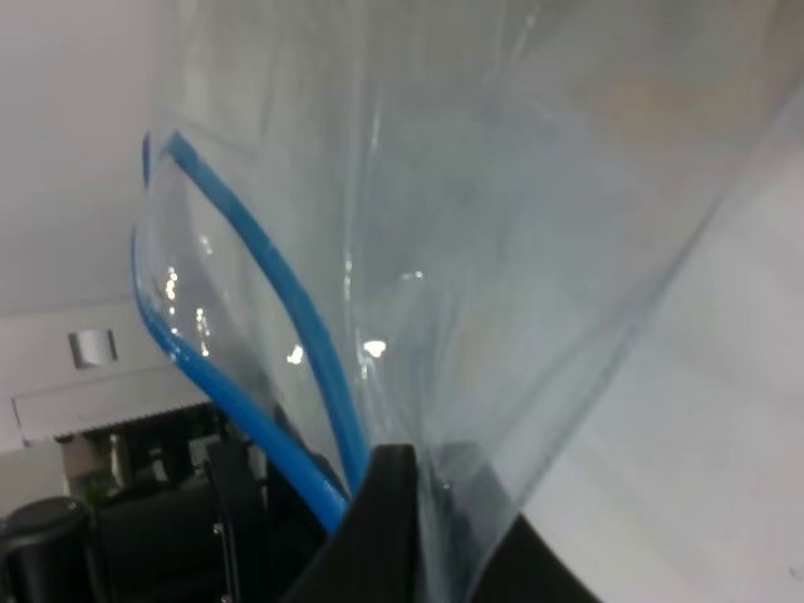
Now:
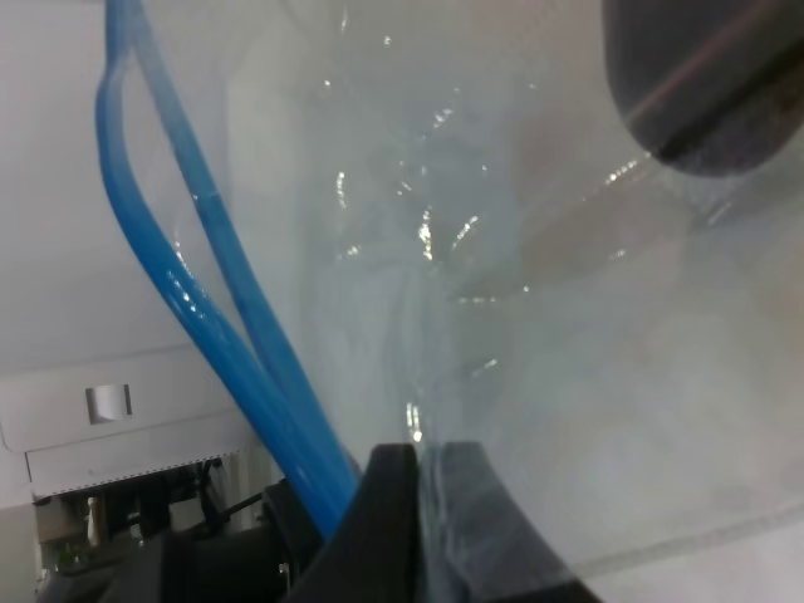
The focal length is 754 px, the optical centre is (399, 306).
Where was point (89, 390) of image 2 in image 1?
[72, 335]
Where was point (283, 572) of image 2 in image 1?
[217, 531]
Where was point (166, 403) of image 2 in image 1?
[152, 348]
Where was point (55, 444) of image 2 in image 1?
[42, 389]
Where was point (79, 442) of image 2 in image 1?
[66, 388]
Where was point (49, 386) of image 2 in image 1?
[32, 332]
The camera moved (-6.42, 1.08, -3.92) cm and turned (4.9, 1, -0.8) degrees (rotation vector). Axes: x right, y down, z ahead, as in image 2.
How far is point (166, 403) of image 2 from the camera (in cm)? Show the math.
In image 1: (152, 348)
Lens distortion: small
Without the rotation = (152, 348) rotated by (-4.9, -1, 0.8) degrees = (134, 410)
Shift in x = 134 - 166 = -32 px
Pixels from centre = 134 - 399 = -265 px
Depth = (focal length * move right - pixels from centre * move ahead) / shift = (754 * (-6.42) - (-265) * (-3.92)) / (-32) = (-4840.68 - 1038.8) / (-32) = -5879.48 / (-32) = 183.7 cm
